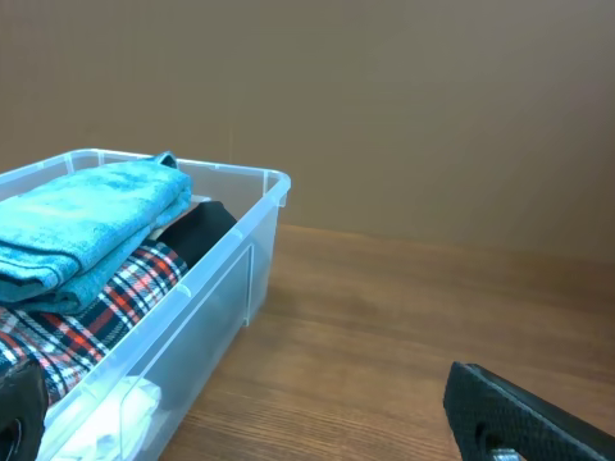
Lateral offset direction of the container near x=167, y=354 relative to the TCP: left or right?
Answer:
Left, that's it.
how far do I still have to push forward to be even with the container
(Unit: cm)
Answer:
10.8 centimetres or so.
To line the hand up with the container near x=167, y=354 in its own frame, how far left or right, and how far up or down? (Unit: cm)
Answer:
Go 5.0 centimetres left and 8.7 centimetres down.
